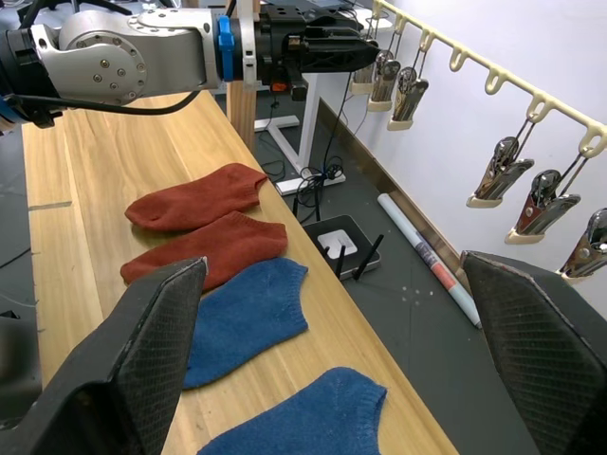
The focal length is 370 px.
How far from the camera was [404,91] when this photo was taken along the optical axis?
308mm

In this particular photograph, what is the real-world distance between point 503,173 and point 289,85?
7.44 inches

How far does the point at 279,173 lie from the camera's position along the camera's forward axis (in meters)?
1.565

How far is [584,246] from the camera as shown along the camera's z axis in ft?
0.676

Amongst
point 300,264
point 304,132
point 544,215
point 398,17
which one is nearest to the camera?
point 544,215

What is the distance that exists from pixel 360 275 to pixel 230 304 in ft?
3.032

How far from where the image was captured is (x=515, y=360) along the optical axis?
3.17 inches

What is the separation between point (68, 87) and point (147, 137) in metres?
0.337

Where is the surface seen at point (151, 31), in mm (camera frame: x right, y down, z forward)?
(-115, -144, 275)

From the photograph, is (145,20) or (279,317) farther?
(279,317)

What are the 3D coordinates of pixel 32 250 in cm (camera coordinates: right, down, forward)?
(-30.7, 3.0, 41.3)

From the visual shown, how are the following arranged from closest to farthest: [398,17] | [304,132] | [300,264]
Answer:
[398,17], [300,264], [304,132]

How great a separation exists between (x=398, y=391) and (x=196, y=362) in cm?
19.4

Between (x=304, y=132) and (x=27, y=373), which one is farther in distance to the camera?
(x=304, y=132)

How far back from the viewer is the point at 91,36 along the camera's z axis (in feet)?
0.834

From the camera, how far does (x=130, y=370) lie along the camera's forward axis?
0.061 metres

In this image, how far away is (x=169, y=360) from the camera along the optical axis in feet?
0.253

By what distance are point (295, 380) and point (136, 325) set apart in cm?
31.5

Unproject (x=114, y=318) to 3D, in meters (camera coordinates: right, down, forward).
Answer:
(-0.036, 0.018, 0.070)

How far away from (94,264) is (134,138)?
25.5 cm

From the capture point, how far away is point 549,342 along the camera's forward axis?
69 mm

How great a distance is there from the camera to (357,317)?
409 millimetres

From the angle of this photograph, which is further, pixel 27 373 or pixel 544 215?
pixel 27 373
